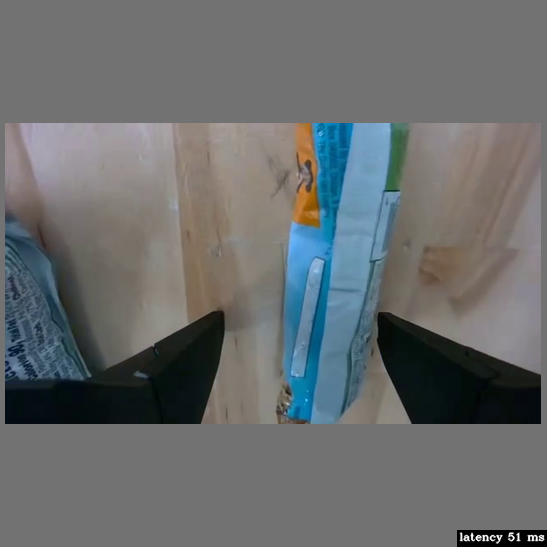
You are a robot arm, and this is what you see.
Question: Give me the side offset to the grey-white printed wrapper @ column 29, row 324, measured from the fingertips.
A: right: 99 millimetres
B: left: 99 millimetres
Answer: B: left: 99 millimetres

